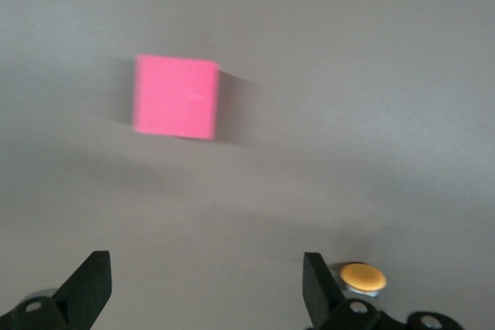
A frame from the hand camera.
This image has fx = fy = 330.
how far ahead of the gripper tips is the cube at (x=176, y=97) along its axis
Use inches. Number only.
3.6
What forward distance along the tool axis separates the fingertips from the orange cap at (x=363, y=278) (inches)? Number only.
5.7
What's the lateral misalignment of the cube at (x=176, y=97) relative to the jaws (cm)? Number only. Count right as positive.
-2.8
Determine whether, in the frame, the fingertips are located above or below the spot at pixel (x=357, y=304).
above
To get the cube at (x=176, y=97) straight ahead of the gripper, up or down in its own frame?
up
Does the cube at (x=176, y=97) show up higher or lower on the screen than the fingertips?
higher
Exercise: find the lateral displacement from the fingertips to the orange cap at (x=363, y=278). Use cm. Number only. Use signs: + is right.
14.2
